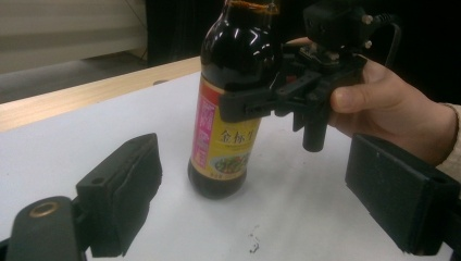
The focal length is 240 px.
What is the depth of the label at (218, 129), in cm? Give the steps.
True span ≈ 5.4 cm
Edges: (196, 127), (255, 134)
Span in the image = sqrt((255 - 196)^2 + (134 - 127)^2) = 59 px
Depth = focal length * true span / span in the image = 240 * 5.4 / 59 = 22.0 cm
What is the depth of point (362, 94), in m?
0.179
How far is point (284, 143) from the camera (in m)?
0.367
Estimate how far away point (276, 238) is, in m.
0.233
